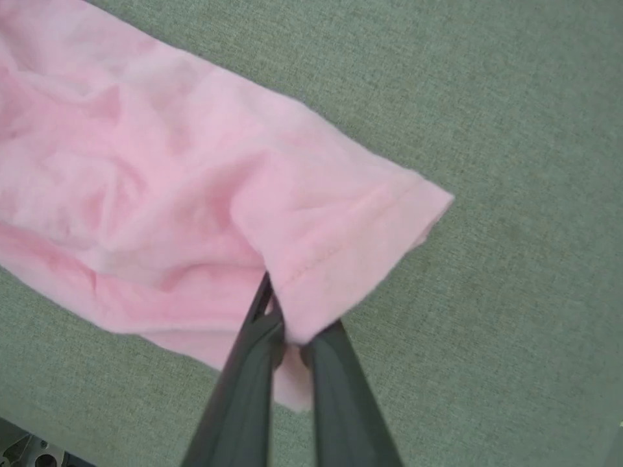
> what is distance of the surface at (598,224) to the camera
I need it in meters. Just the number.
0.191
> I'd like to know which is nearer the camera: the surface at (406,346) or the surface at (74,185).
surface at (74,185)
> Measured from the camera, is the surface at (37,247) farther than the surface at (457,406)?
No.
